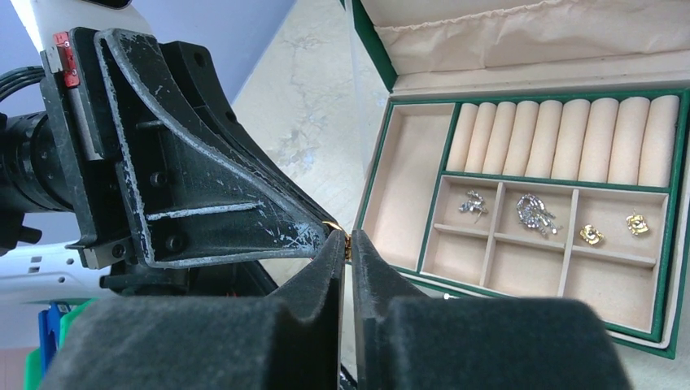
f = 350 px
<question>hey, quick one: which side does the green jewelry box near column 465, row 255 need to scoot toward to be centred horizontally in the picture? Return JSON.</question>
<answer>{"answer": "left"}</answer>
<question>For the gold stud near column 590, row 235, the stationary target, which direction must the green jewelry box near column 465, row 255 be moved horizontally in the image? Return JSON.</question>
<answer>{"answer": "right"}</answer>
